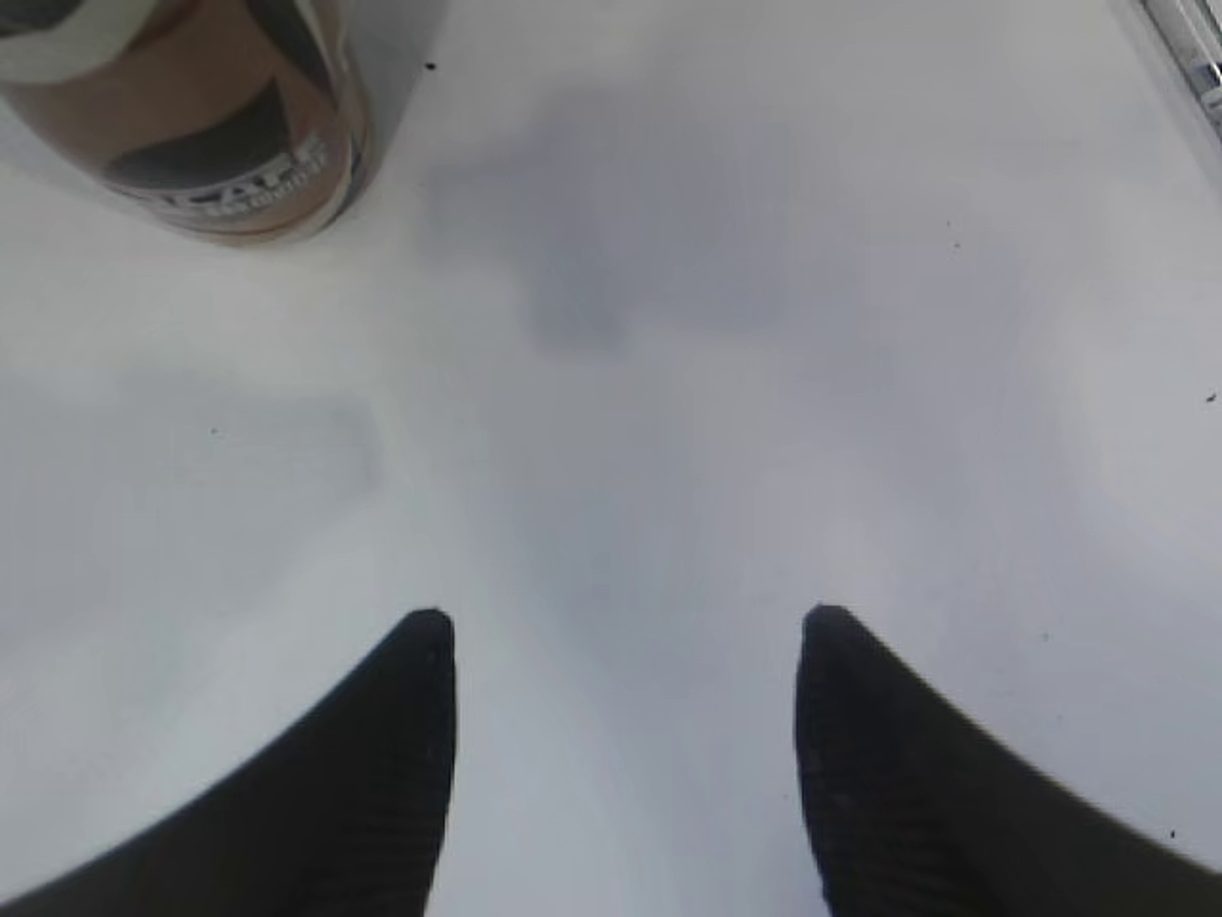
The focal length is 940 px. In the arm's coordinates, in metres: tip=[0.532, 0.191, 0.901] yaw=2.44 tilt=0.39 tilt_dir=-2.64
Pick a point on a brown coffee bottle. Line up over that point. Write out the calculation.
Brown coffee bottle: at (210, 117)
Spot straight below the gripper: (552, 547)
Error right in the picture: about -0.061 m
Error up in the picture: about 0.079 m
Picture right, in the arm's axes = (cos(yaw), sin(yaw)) = (cos(2.44), sin(2.44)) = (-0.764, 0.645)
Picture up, in the arm's axes = (-sin(yaw), cos(yaw)) = (-0.645, -0.764)
Move = error right * picture right + error up * picture up = -0.061 * (-0.764, 0.645) + 0.079 * (-0.645, -0.764) = (-0.004, -0.100) m
Goal = tip + move = (0.532, 0.191) + (-0.004, -0.100) = (0.528, 0.091) m
Length of the move = sqrt((-0.004)^2 + (-0.100)^2) = 0.100 m
Already lined up (within 0.02 m)? 0.100 >= 0.02, so no
